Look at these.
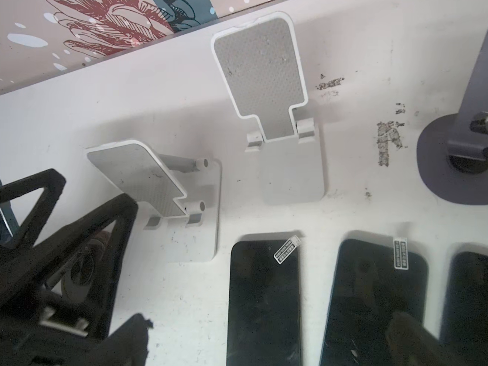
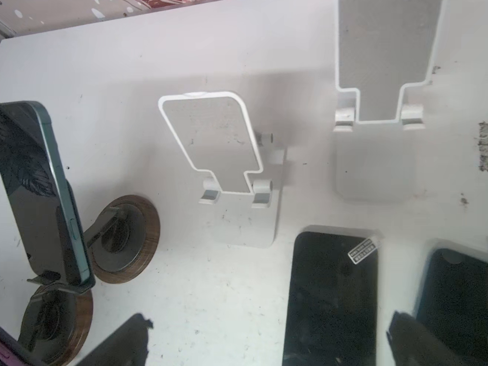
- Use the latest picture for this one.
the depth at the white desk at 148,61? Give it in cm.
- 39 centimetres
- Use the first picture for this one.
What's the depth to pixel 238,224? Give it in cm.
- 28 centimetres
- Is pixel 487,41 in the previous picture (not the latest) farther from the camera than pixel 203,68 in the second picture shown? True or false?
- False
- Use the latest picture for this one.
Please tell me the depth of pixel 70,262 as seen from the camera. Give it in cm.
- 23 centimetres
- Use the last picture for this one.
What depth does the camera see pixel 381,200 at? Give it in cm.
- 21 centimetres
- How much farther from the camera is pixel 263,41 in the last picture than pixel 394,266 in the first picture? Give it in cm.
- 13 centimetres
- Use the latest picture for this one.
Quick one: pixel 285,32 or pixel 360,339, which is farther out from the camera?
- Pixel 285,32
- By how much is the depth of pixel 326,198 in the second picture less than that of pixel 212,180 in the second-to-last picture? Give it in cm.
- 7 centimetres
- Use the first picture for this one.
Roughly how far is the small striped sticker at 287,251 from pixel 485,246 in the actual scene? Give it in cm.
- 16 centimetres
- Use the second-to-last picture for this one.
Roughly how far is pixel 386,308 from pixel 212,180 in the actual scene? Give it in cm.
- 22 centimetres
